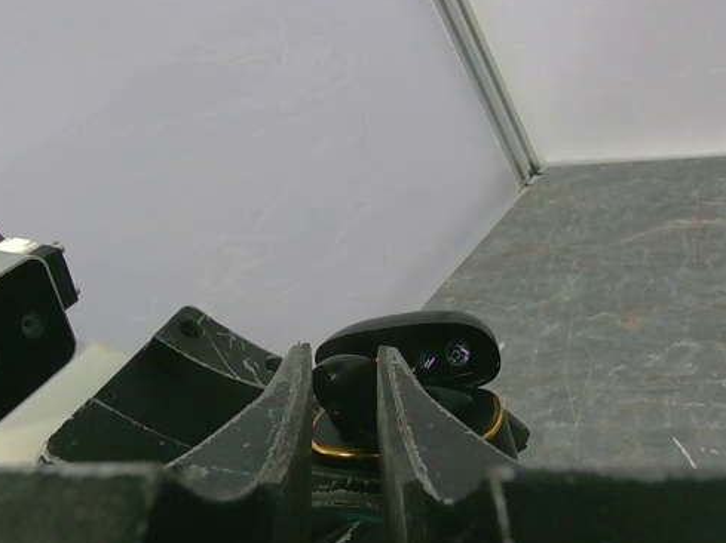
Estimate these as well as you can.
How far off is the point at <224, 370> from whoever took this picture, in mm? 191 mm
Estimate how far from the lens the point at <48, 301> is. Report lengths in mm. 184 mm
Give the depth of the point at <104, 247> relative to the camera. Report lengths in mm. 585 mm
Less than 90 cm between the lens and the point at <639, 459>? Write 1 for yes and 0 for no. 1
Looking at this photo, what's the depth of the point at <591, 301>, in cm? 58.2 cm
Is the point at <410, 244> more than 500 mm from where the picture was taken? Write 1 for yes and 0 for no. 1
